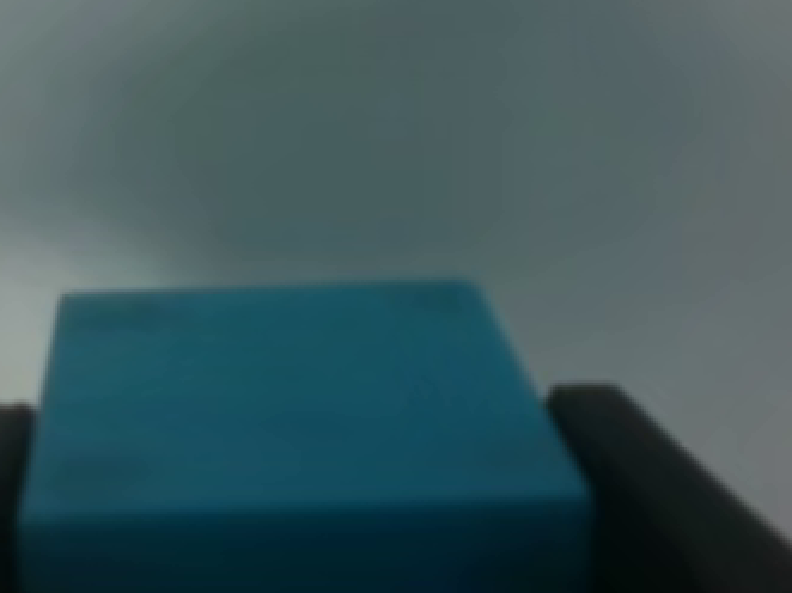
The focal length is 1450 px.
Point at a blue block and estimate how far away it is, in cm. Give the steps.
Location: (321, 479)
Endpoints: (29, 479), (582, 479)
Span in the image = 582 - 29 = 553 px
Real span ≈ 3.9 cm
Distance from the camera = focal length · real span / span in the image = 1450 · 3.9 / 553 = 10.2 cm
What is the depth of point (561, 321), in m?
0.21
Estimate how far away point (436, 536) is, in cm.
10.2
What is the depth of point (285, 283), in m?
0.21
